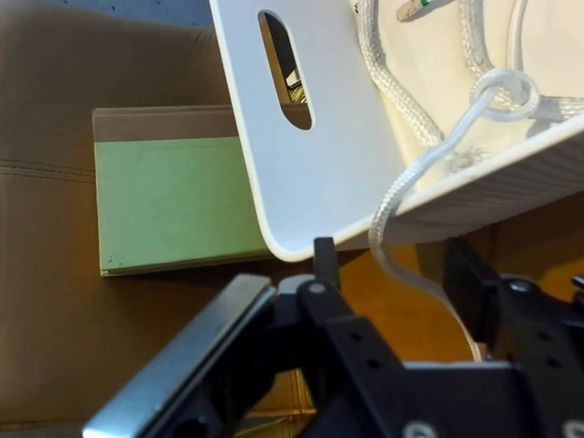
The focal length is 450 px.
How far does the surface at column 58, row 116 lie from the point of view of this shot? Use a full sentence. From the lens, the surface at column 58, row 116 is about 37.4 centimetres away.
Is the surface at column 212, row 162 nearer to the camera than the white plastic bin located at column 321, row 171, or the other way round? Use a full sentence. Of the two, the white plastic bin located at column 321, row 171 and the surface at column 212, row 162, the one nearest the camera is the white plastic bin located at column 321, row 171.
Work out how far the surface at column 515, row 250 is from the camera's viewpoint. Use a full sentence. The depth of the surface at column 515, row 250 is 29.3 centimetres.
Which has more distance from the camera: the surface at column 482, row 174 or the surface at column 93, row 275? Use a full sentence. Of the surface at column 93, row 275 and the surface at column 482, row 174, the camera is farther from the surface at column 93, row 275.
